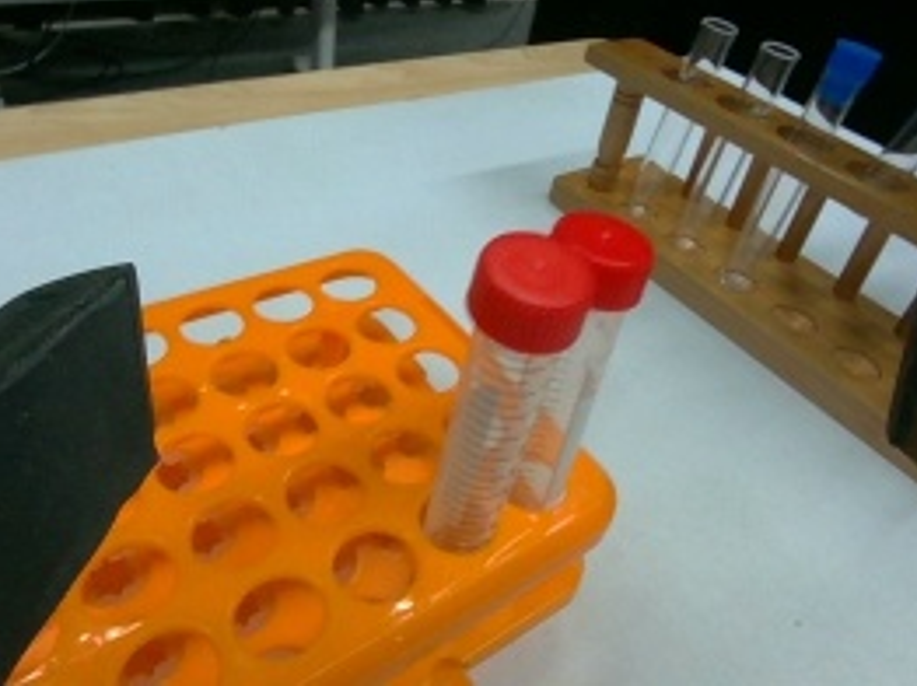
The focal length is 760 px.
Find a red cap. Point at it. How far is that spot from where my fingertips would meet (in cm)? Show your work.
Where the fingertips would meet: at (512, 317), depth: about 11.4 cm
Red cap: at (614, 246), depth: about 14.6 cm
Ahead = object depth - fingertip depth = 14.6 - 11.4 = 3.2 cm
Right of the fingertips: about 2.2 cm
Down from the fingertips: about -1.1 cm
Total distance = sqrt(ahead^2 + right^2 + down^2) = sqrt(3.2^2 + 2.2^2 + (-1.1)^2) = 4.0 cm
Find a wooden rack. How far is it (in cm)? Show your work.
Location: (806, 323)
Opposite edges: (796, 387), (901, 177)
Size in the image = sqrt((901 - 796)^2 + (387 - 177)^2) = 235 px
Physical size: about 8.9 cm
Distance = focal length * physical size / size in the image = 760 * 8.9 / 235 = 28.8 cm
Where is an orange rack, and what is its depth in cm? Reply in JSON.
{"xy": [264, 575], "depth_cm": 15.9}
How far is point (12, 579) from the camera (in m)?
0.065
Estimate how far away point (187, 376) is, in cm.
20.1
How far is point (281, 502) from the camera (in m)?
0.174
